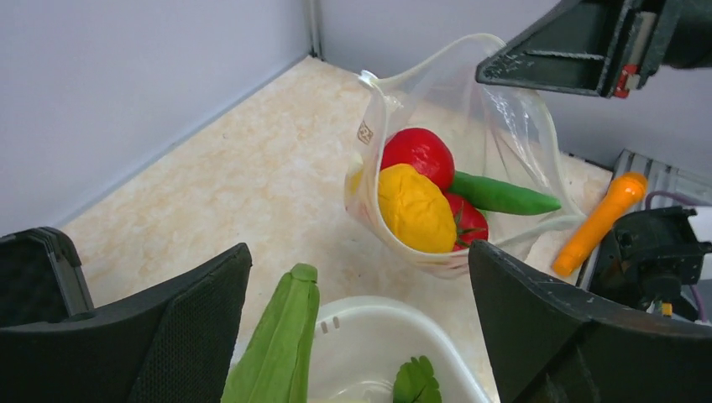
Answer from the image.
(1) What translation vector, in inches, points from the camera to the long green pod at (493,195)? Axes: x right, y down, z forward.
Solution: (4.3, -0.2, 11.8)
(2) With x right, y down, z forward as the camera axes, give the position of the yellow lemon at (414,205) relative to the gripper's fingertips in inches.
Solution: (1.6, -0.6, 5.0)
